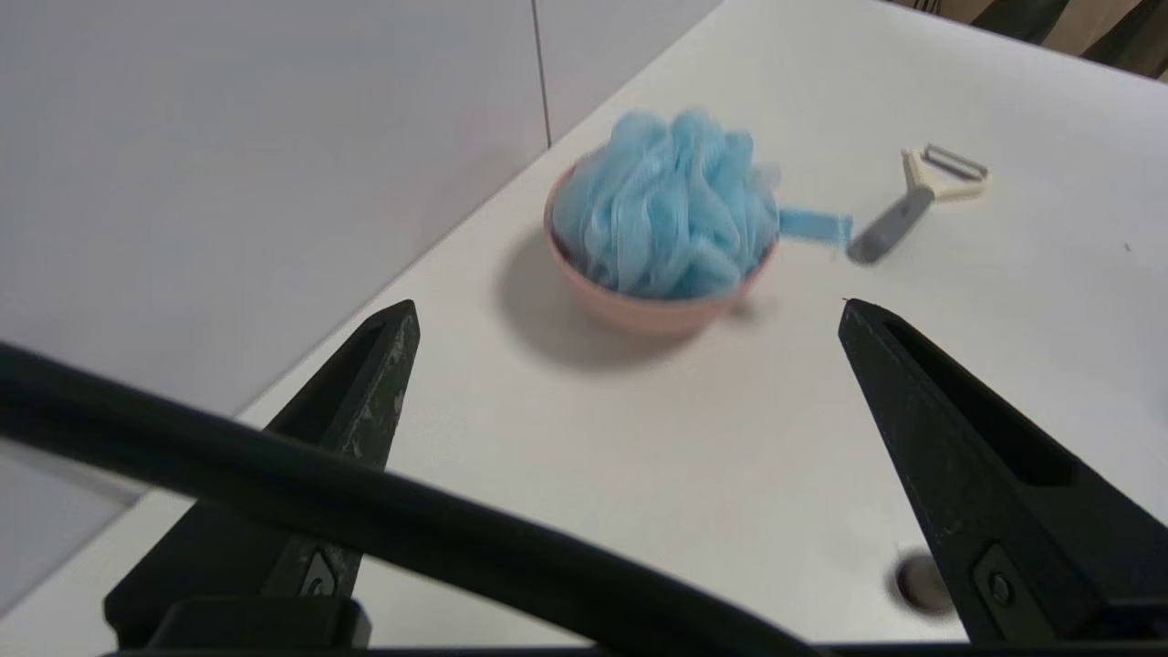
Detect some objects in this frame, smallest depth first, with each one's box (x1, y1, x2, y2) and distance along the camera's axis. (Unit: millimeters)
blue mesh bath sponge: [552, 110, 779, 299], 338 mm
pink bowl: [544, 165, 777, 337], 354 mm
gray vegetable peeler: [847, 144, 989, 265], 482 mm

